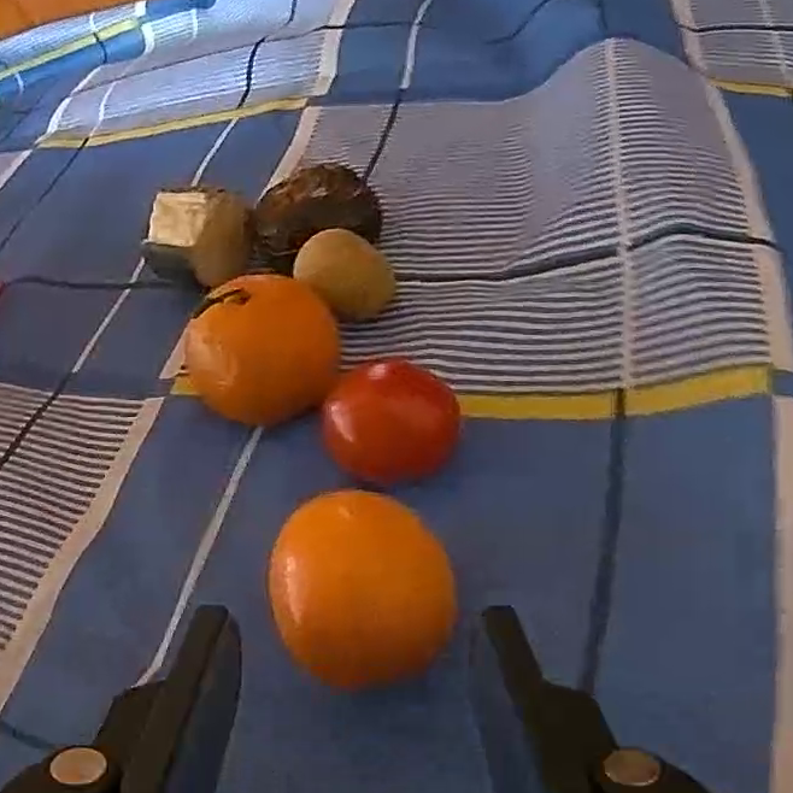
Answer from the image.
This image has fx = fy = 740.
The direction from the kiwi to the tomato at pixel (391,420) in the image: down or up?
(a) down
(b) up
a
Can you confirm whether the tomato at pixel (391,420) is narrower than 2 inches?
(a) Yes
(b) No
a
